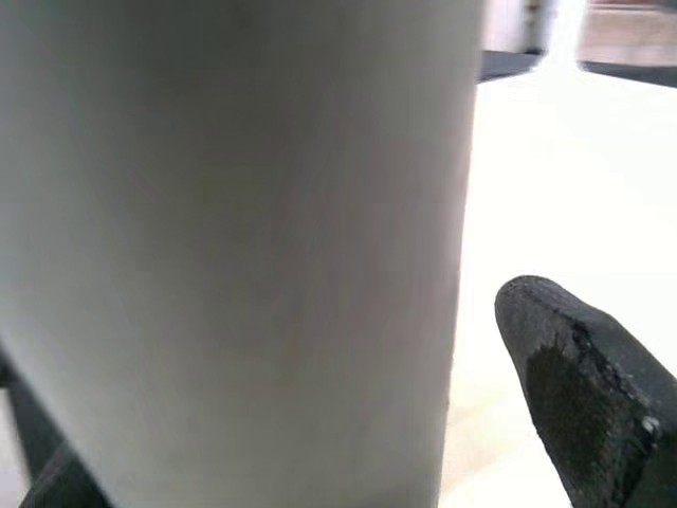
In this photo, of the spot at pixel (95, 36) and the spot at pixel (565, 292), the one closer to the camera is the spot at pixel (95, 36).
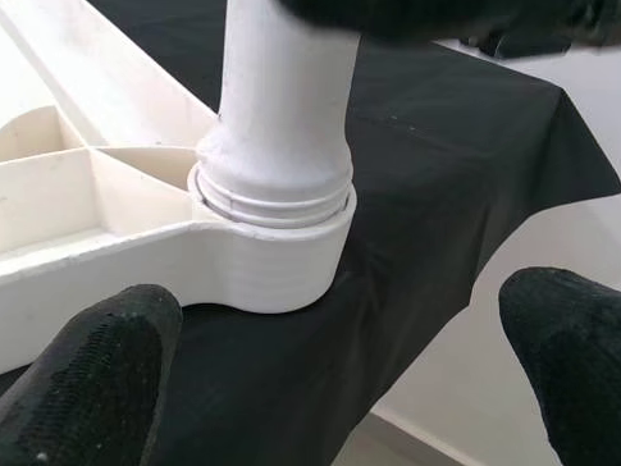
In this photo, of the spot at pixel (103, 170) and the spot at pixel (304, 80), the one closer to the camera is the spot at pixel (304, 80).
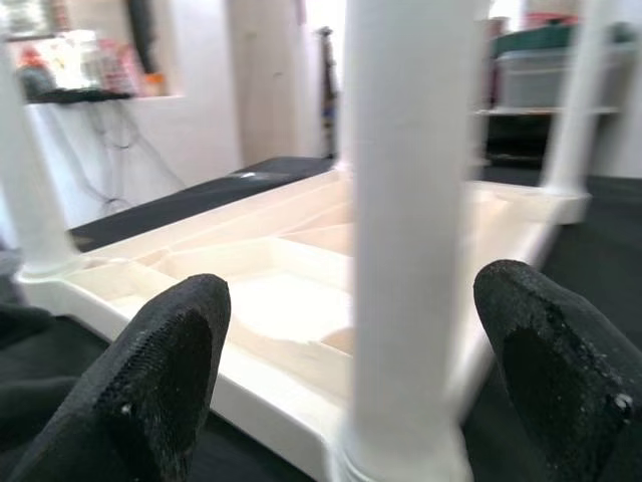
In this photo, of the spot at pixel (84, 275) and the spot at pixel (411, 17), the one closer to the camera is the spot at pixel (411, 17).
